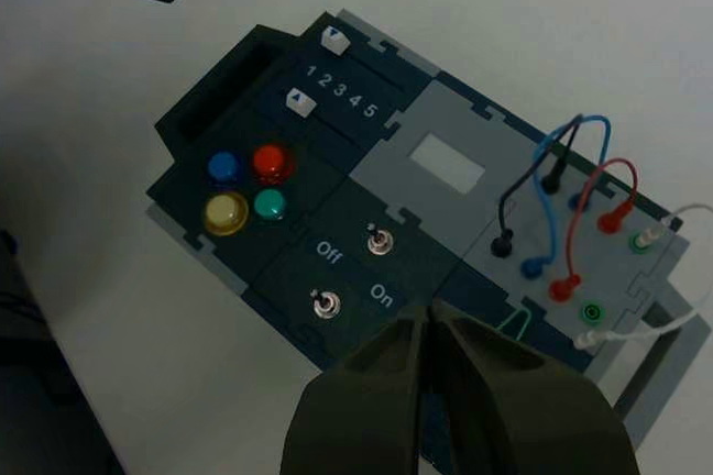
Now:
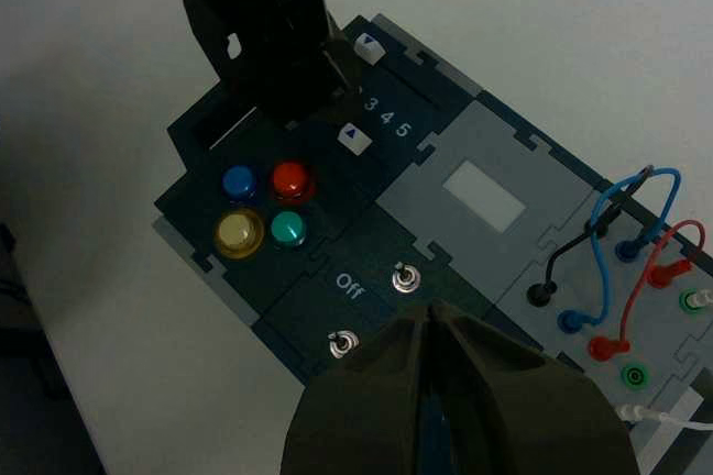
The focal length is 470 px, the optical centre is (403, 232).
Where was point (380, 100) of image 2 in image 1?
[348, 86]
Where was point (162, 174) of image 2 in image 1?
[151, 167]
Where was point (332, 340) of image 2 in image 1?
[316, 299]
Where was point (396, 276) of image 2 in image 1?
[371, 240]
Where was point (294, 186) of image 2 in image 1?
[273, 167]
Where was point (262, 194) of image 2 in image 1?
[245, 176]
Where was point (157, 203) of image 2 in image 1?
[149, 192]
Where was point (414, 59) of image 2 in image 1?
[377, 48]
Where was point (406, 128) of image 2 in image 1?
[373, 108]
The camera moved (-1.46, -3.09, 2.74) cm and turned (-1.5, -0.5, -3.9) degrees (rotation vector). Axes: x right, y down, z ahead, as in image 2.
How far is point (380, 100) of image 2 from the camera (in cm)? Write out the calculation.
In image 1: (348, 86)
Lens distortion: small
With the camera's turn undone = (348, 86) rotated by (1.5, 0.5, 3.9) degrees = (362, 69)
Shift in y = 69 - 100 = -31 px
Pixels from centre = 69 - 232 = -163 px
Depth = (focal length · move down - pixels from centre · move ahead) / shift = (470 · (-3.09) - (-163) · 2.74) / (-31) = (-1452.3 - (-446.62)) / (-31) = -1005.68 / (-31) = 32.4 cm
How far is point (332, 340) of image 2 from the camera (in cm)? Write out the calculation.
In image 1: (316, 299)
Lens distortion: small
With the camera's turn undone = (316, 299) rotated by (1.5, 0.5, 3.9) degrees = (317, 281)
Shift in y = 281 - 340 = -59 px
Pixels from centre = 281 - 232 = 49 px
Depth = (focal length · move down - pixels from centre · move ahead) / shift = (470 · (-3.09) - 49 · 2.74) / (-59) = (-1452.3 - 134.26) / (-59) = -1586.56 / (-59) = 26.9 cm
